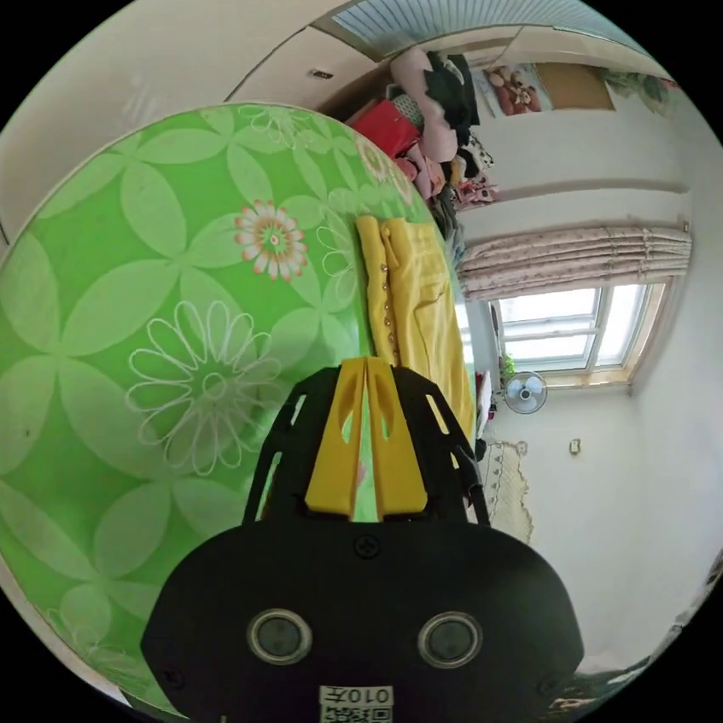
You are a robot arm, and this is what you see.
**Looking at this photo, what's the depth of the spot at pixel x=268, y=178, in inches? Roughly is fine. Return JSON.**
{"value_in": 6}

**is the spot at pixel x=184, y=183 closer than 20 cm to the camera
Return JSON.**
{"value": true}

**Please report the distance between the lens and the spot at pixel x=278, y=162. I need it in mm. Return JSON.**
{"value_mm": 160}

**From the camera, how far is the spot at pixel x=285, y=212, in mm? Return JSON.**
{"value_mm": 168}

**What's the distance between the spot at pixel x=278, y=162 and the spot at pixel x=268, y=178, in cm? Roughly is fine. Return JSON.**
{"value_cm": 3}

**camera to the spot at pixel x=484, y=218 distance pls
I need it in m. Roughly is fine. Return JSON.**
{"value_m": 1.55}

